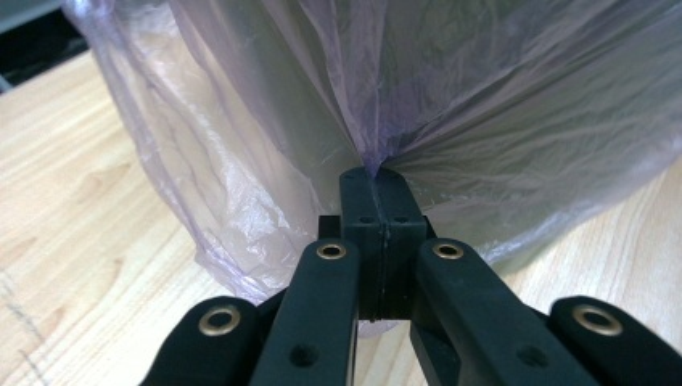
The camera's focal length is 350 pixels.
depth of the bag at 373,164
Give it in metres. About 0.117 m
Does the camera see pixel 312,357 at a greater distance than pixel 102,320? No
I want to know how far pixel 134,250 is from the camera. Give it in metres. About 0.190 m
Which is farther from the spot the photo was taken from, pixel 208,264 or pixel 76,193? Pixel 76,193
Quick sanity check: pixel 95,320 more than 0.08 m out from the camera? Yes
